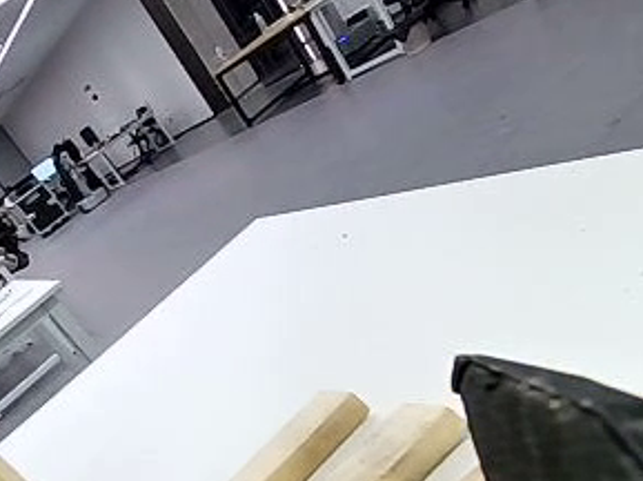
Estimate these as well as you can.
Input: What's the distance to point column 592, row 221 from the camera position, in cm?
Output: 46.4 cm
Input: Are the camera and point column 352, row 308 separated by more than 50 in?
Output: no
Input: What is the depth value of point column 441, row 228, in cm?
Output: 58.5 cm
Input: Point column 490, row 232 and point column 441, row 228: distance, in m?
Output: 0.059 m
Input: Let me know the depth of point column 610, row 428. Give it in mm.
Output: 71 mm
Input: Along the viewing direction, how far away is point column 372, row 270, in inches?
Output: 23.5 in
